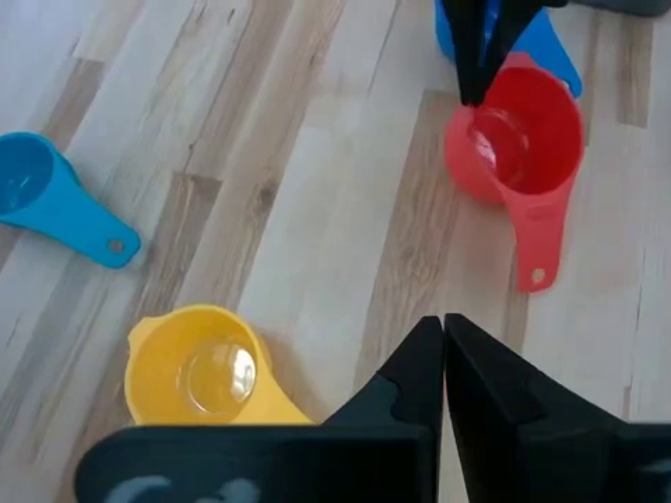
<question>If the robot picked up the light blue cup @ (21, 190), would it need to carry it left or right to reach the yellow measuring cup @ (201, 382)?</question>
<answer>right</answer>
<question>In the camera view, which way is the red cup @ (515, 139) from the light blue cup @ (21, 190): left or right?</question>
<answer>right</answer>
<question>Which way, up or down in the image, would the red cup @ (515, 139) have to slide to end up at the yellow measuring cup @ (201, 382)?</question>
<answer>down</answer>
